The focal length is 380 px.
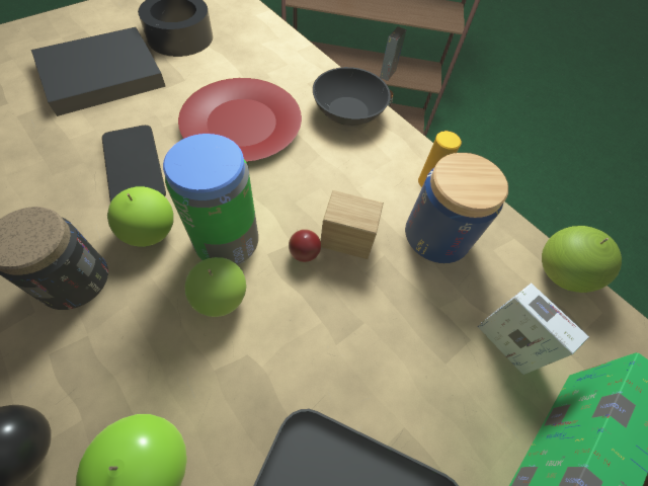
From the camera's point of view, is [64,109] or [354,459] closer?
[354,459]

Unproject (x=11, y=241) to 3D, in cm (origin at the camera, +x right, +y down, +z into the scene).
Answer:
(-28.7, -0.1, 34.8)

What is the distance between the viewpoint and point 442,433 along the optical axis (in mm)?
381

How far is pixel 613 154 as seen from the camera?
5.894ft

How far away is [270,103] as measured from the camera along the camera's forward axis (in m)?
0.603

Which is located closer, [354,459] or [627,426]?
[627,426]

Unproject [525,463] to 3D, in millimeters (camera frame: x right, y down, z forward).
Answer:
(194, 212, 364)

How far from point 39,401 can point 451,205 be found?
1.490 feet

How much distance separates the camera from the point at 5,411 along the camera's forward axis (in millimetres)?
318

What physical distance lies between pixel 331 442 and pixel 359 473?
3.7 centimetres

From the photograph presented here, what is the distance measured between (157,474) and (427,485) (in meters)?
0.239

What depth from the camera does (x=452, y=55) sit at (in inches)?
83.45

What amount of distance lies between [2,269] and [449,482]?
1.485 ft

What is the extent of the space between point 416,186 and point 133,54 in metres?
0.500

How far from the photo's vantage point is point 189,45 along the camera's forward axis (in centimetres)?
64.9

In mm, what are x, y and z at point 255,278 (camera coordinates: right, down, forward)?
(-82, 43, 454)

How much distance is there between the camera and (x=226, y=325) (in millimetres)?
423

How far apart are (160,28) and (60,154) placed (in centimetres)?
26.2

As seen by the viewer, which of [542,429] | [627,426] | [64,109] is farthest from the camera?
[64,109]

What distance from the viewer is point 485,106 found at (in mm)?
1911

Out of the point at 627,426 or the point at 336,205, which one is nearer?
the point at 627,426

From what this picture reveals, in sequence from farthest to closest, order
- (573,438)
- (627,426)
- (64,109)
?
(64,109) > (573,438) > (627,426)

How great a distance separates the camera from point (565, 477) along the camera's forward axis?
0.297 metres
